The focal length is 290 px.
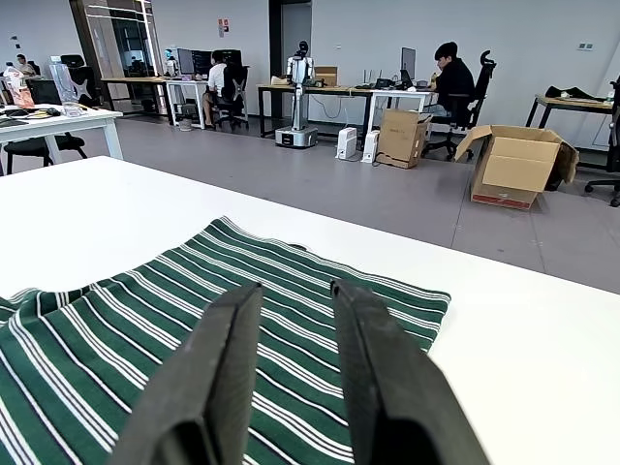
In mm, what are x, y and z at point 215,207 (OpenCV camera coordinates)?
(-156, -76, 496)

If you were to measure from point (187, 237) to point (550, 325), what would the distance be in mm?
433

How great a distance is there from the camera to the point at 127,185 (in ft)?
1.856

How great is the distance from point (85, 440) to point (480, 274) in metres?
0.397

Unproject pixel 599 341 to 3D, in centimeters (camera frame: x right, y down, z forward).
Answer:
(27.2, 8.3, 27.1)

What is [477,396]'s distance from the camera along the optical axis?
0.228 meters

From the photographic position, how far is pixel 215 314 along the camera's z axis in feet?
0.237

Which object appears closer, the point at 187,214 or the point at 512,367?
the point at 512,367

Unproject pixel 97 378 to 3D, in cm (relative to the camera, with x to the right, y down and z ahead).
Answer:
(-16.4, 9.7, 22.8)

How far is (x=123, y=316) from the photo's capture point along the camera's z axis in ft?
0.924

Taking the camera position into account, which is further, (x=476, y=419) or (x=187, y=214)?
(x=187, y=214)

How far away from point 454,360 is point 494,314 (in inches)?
3.21

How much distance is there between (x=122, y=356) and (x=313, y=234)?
0.870 ft

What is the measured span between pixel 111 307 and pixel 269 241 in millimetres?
194

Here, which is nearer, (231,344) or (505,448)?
(231,344)

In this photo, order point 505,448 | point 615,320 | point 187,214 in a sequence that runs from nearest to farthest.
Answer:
point 505,448
point 615,320
point 187,214

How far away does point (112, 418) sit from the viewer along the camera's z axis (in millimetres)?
205

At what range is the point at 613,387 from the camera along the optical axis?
0.233 meters

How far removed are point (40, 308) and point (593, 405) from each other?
0.483m

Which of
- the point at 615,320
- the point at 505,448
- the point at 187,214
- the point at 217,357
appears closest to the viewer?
the point at 217,357

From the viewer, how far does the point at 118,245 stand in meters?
0.385

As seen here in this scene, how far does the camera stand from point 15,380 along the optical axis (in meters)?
0.223

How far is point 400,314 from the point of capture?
296 mm
